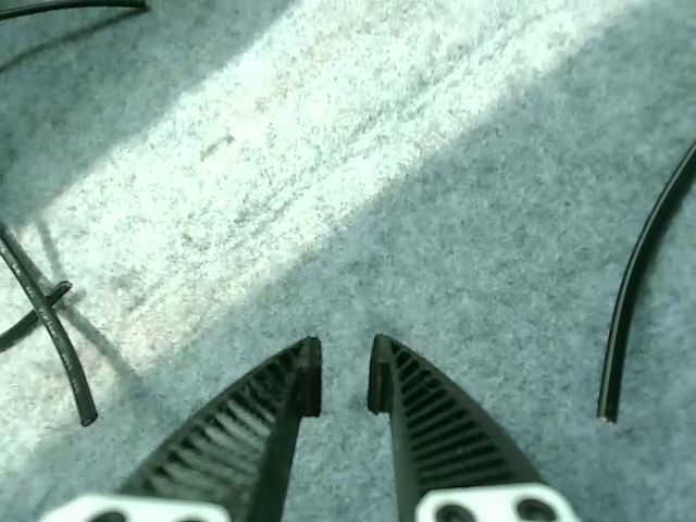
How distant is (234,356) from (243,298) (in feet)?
0.066

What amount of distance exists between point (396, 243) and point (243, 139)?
0.075 metres

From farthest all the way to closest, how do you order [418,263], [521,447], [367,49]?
[367,49], [418,263], [521,447]

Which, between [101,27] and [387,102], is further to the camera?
[101,27]

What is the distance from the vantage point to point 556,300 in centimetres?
15.2

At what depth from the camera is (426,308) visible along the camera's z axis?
0.159 metres

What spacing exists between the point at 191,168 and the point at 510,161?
4.72 inches

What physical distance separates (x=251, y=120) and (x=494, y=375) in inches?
5.13

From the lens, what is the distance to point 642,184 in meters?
0.156

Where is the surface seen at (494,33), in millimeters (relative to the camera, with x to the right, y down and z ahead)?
(49, -84, 181)

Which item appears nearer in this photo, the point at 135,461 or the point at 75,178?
the point at 135,461

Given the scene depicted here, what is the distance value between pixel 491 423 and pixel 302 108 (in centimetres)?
13.9

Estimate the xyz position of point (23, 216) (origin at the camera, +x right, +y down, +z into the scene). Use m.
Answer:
(-0.140, -0.019, 0.204)

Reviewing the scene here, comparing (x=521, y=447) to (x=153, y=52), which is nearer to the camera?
(x=521, y=447)

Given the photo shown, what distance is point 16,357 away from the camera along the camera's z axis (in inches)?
7.32

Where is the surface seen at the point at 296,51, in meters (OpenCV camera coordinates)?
(-0.026, -0.084, 0.197)

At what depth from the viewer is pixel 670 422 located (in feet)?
0.450

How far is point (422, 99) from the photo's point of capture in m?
0.180

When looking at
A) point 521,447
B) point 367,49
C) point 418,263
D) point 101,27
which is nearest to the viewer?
point 521,447

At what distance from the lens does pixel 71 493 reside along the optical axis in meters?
0.167

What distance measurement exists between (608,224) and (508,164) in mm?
37

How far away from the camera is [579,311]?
5.90 inches

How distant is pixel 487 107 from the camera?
0.174m
